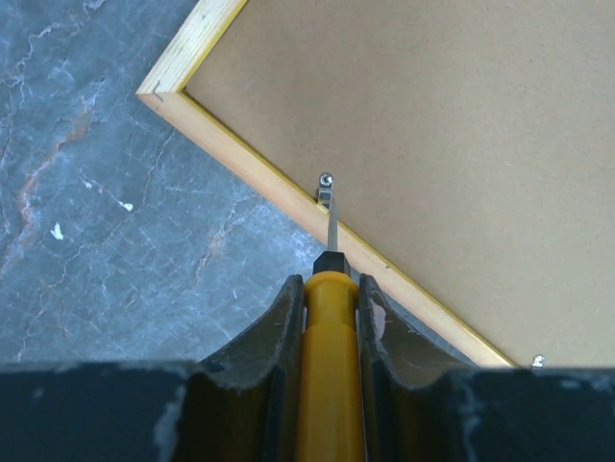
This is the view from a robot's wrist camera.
- closer to viewer the point at column 535, row 438 vs the small clip at column 326, row 183: the point at column 535, row 438
- nearer to lens (the yellow-handled screwdriver at column 332, row 366 / the point at column 142, row 284): the yellow-handled screwdriver at column 332, row 366
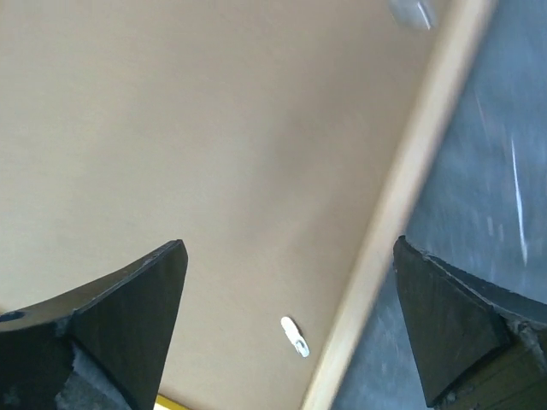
- closer to viewer the point at column 441, row 67 vs the point at column 407, row 250: the point at column 407, row 250
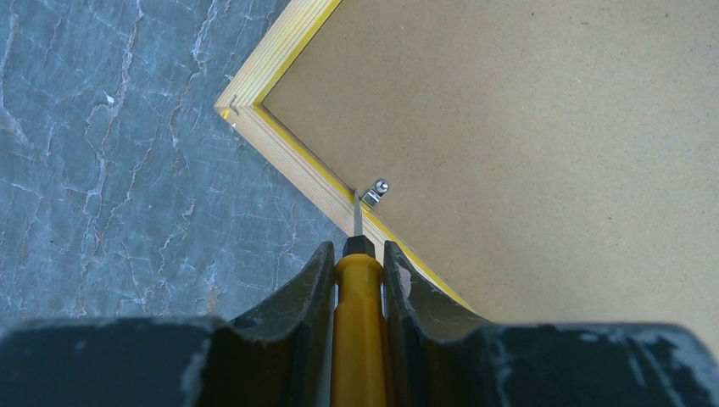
- closer to viewer the screwdriver at column 359, row 297 vs the point at column 484, row 224: the screwdriver at column 359, row 297
